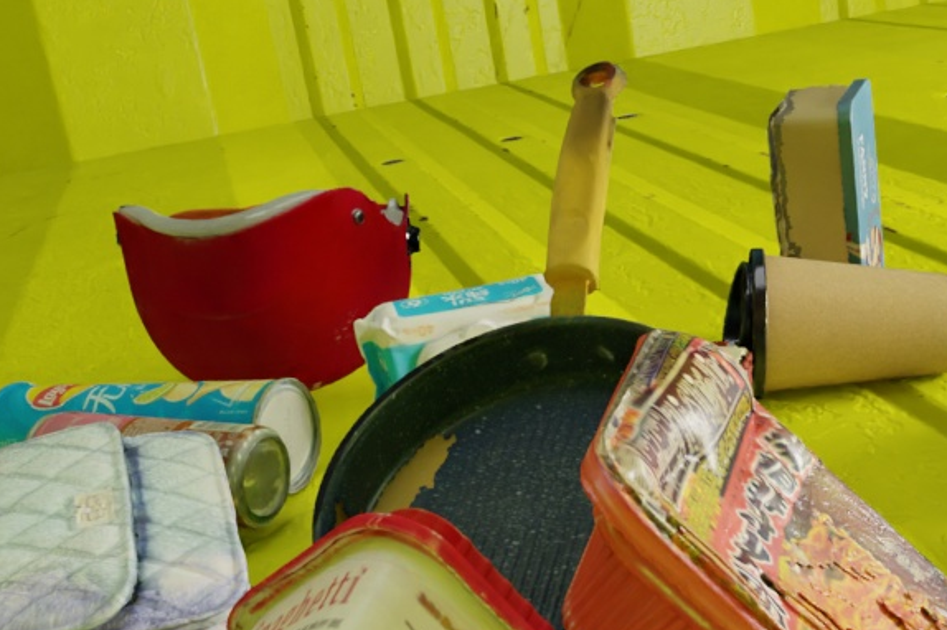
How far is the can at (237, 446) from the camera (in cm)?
85.5
